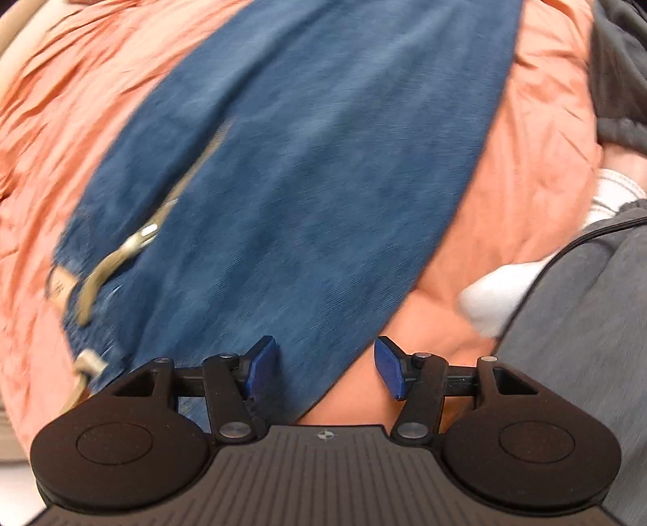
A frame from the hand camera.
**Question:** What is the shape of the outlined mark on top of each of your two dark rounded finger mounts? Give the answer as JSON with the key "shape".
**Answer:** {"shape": "oval"}

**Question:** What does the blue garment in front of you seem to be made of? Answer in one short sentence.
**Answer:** It seems to be made of denim.

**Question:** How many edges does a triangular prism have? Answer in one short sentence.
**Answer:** A triangular prism has nine edges.

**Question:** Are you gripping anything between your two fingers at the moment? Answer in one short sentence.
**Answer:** No, my fingers are open with nothing gripped between them.

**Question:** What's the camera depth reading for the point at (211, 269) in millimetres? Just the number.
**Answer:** 188

